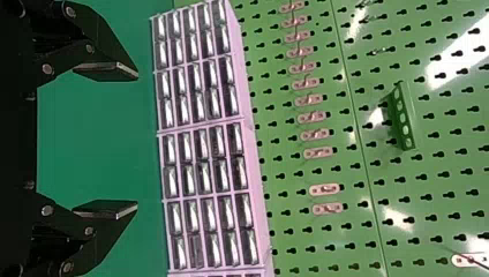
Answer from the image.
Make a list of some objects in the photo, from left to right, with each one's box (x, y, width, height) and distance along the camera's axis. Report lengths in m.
green pegboard: [233, 0, 256, 277], 0.651 m
green tool holder: [369, 81, 47, 69], 0.626 m

